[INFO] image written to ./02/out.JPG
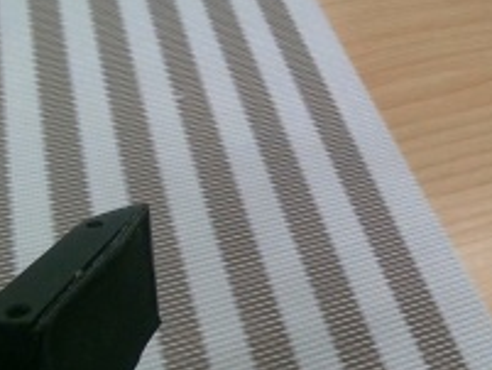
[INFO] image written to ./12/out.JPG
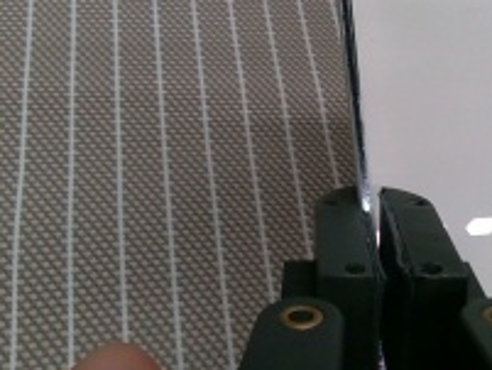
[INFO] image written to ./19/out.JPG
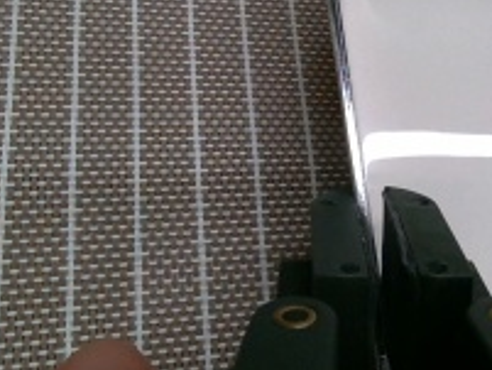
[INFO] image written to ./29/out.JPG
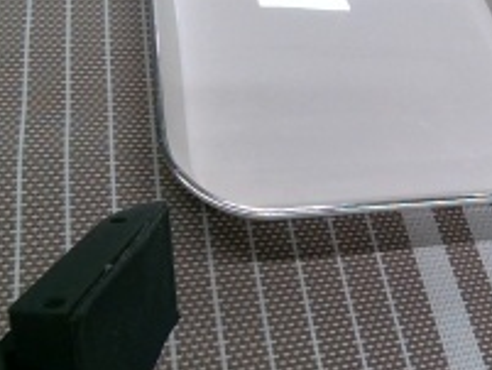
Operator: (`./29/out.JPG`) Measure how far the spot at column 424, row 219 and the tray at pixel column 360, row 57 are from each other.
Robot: 7.0 centimetres
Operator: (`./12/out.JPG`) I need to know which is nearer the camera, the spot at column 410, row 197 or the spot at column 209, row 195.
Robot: The spot at column 410, row 197
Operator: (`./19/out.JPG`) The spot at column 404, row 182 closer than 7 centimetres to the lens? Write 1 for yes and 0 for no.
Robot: 0
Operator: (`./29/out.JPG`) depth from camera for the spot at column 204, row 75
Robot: 19.0 centimetres
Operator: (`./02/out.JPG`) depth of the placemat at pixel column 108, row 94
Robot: 20.0 centimetres
